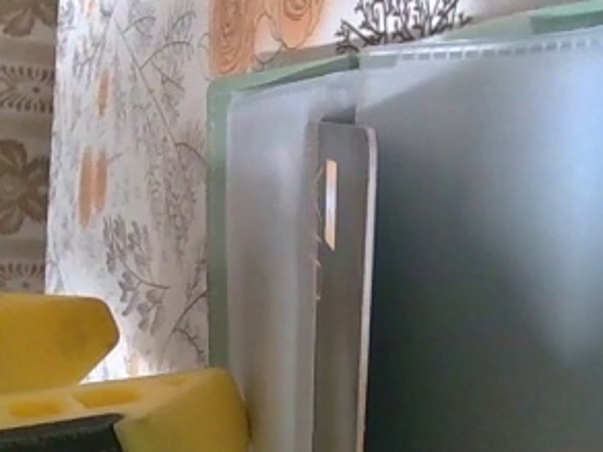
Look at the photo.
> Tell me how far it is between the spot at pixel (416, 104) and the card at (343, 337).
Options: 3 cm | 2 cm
3 cm
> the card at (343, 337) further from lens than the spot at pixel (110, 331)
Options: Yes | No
No
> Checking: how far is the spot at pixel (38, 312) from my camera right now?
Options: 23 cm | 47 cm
23 cm
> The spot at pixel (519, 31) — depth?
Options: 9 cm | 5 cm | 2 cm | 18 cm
9 cm
